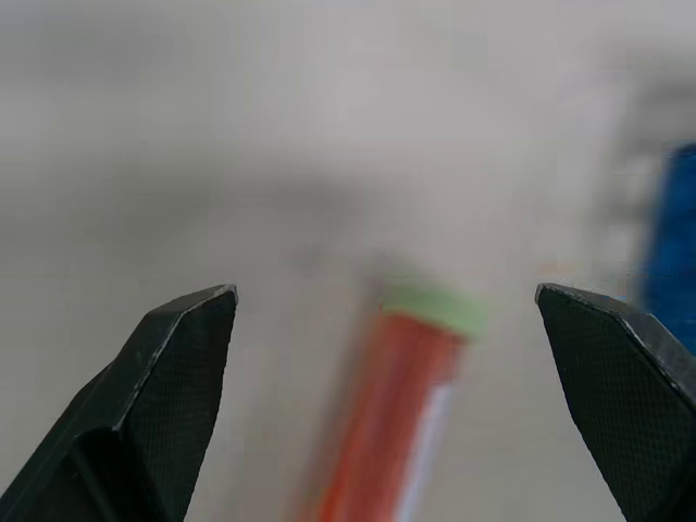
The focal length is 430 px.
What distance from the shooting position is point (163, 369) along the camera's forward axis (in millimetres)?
65

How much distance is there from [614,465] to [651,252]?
0.550ft

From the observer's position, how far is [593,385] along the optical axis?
0.08m

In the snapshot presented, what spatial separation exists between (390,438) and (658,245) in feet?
0.52

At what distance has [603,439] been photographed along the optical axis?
2.94 inches

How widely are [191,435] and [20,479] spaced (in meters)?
0.02

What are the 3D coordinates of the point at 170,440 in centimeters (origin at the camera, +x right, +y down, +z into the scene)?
(-2.7, 2.8, 6.6)

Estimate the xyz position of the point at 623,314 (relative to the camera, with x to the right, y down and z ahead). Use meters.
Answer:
(0.046, 0.009, 0.071)

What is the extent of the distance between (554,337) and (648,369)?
0.03 m

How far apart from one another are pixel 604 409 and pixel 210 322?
0.241 feet

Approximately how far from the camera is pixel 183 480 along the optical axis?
6.9cm

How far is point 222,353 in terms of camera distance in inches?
3.53

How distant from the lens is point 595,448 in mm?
77

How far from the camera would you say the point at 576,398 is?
84 millimetres

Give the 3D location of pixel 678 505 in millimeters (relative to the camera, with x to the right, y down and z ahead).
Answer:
(47, 34, 60)

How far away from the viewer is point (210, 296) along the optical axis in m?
0.09

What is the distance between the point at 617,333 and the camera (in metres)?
0.07
